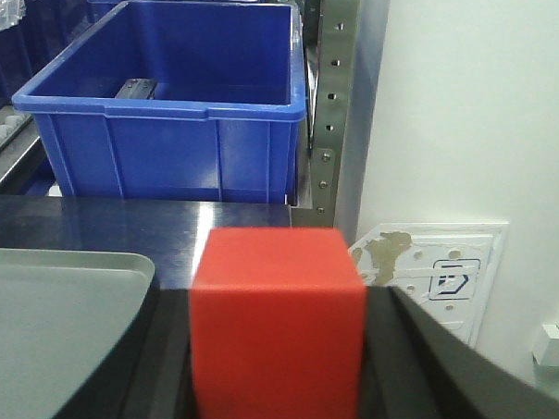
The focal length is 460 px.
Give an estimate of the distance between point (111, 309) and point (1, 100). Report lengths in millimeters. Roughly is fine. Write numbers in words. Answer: Six hundred fifty-one millimetres.
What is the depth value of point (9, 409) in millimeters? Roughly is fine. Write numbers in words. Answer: Three hundred thirty-six millimetres.
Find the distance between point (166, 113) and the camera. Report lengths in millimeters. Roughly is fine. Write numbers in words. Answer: Five hundred twenty-four millimetres.
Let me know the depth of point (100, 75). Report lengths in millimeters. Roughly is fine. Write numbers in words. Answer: Seven hundred forty-seven millimetres.
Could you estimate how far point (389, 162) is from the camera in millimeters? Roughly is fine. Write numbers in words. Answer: Eight hundred five millimetres.
